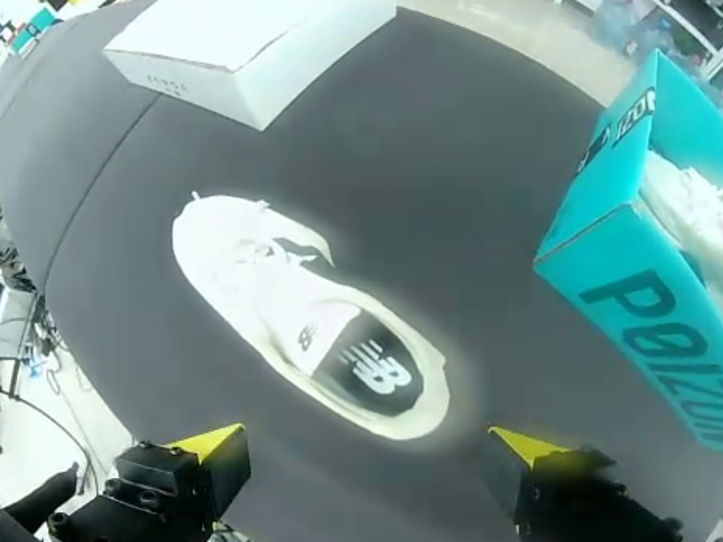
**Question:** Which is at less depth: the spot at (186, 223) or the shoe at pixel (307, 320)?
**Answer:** the shoe at pixel (307, 320)

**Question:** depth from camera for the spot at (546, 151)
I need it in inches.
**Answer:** 12.7 inches

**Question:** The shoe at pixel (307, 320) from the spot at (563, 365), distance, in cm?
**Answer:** 24.7 centimetres

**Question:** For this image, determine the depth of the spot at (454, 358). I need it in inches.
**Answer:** 11.0 inches

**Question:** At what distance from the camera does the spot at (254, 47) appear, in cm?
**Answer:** 26.2 centimetres

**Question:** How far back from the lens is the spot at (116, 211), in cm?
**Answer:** 35.1 centimetres

